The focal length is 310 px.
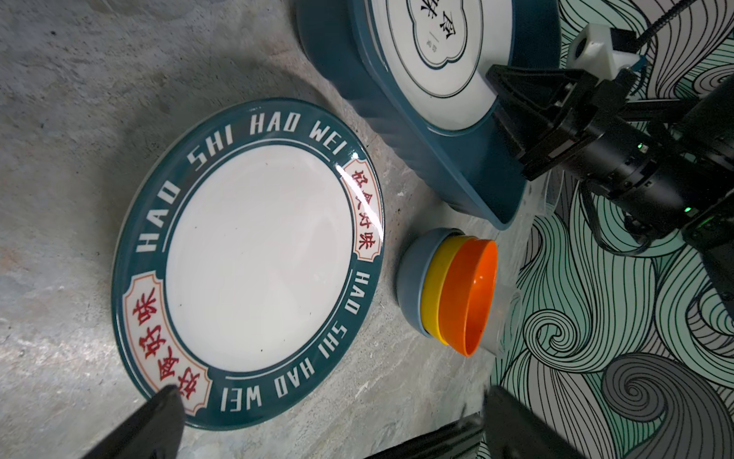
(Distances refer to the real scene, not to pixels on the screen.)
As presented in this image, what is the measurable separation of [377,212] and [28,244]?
8.47 inches

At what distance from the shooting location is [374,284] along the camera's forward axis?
11.16 inches

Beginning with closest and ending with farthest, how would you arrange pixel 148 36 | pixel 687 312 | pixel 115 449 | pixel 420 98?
pixel 115 449, pixel 148 36, pixel 420 98, pixel 687 312

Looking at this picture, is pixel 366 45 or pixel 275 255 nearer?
pixel 366 45

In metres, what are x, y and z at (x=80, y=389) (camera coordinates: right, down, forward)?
(-0.150, 0.078, 0.150)

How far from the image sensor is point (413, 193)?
1.179 ft

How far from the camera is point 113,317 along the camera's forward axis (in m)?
0.129

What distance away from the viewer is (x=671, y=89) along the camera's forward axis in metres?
0.695

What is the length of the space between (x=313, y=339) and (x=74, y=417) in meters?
0.150

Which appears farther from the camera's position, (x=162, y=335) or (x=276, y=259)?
(x=276, y=259)

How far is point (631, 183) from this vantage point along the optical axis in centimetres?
29.3

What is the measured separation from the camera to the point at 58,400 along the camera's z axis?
14.3cm

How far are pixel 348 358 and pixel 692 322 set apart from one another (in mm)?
698

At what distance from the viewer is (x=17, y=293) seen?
0.406ft

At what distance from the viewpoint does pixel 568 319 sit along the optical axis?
0.754 meters

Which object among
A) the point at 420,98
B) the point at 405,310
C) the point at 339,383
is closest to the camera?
the point at 420,98

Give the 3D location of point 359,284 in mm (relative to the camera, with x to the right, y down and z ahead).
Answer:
(-9, 45, 278)

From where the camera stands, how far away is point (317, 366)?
0.251 m

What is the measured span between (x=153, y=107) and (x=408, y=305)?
27.5 cm

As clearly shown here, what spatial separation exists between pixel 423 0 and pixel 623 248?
0.705 metres

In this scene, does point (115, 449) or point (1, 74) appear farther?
point (1, 74)

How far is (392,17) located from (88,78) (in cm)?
21.3

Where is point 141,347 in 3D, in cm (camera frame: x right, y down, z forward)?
(-11.1, 5.4, 14.4)
